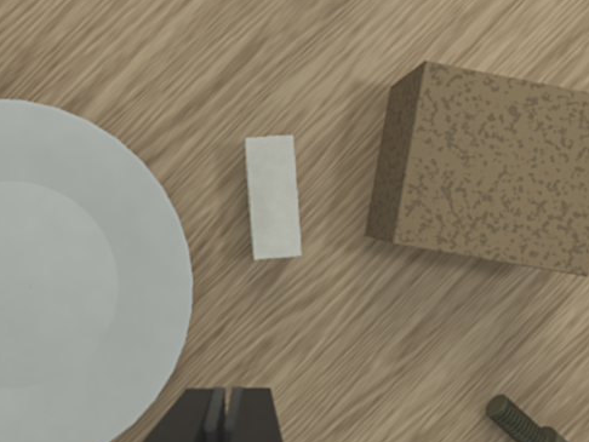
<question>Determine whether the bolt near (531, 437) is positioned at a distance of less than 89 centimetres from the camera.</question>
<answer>Yes.</answer>
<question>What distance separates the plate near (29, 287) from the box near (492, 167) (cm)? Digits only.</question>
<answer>31.0</answer>
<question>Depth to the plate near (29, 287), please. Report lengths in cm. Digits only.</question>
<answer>41.8</answer>
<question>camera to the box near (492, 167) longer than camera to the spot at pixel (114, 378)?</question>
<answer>No.</answer>
